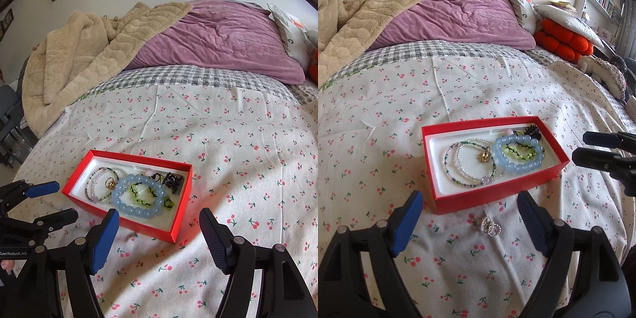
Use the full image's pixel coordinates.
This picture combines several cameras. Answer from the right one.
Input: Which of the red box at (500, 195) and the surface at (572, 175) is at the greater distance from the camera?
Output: Of the red box at (500, 195) and the surface at (572, 175), the one sitting further away is the surface at (572, 175).
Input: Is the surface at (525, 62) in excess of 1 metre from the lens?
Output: no
